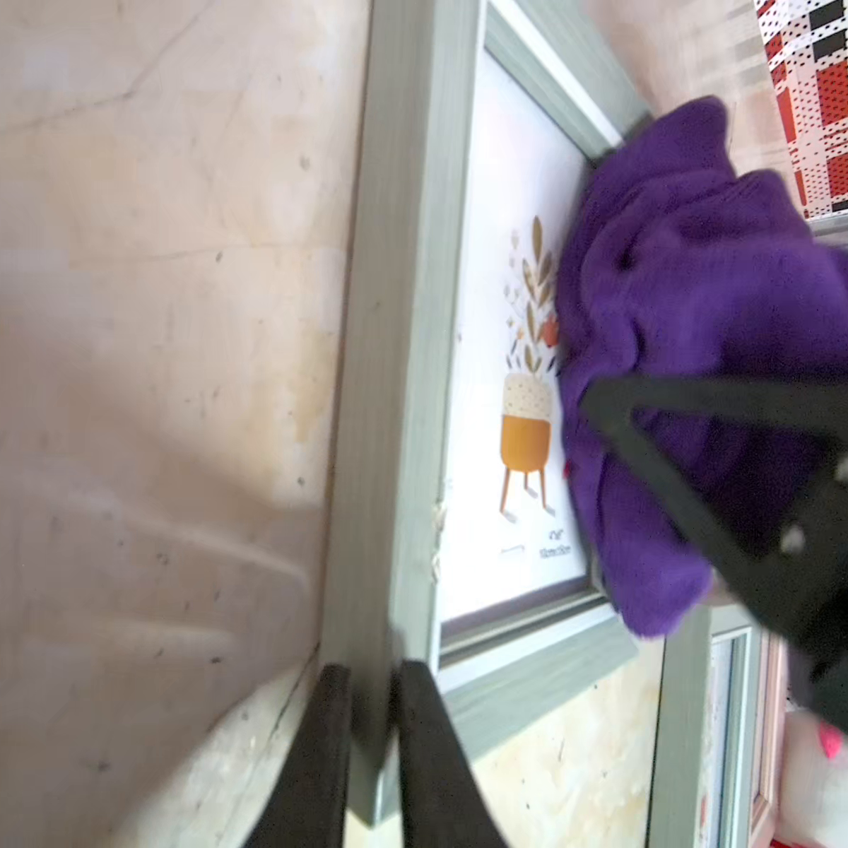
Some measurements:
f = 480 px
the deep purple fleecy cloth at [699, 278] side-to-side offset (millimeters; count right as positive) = +91
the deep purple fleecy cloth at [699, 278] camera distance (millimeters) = 130
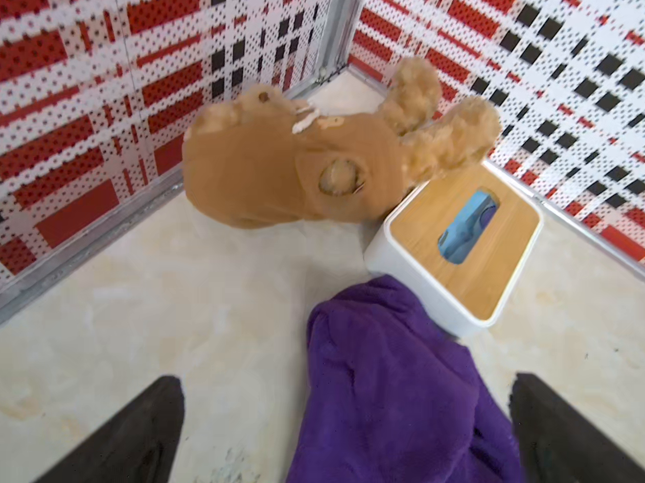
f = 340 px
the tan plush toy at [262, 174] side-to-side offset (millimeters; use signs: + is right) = -66
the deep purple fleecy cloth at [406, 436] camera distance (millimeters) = 231
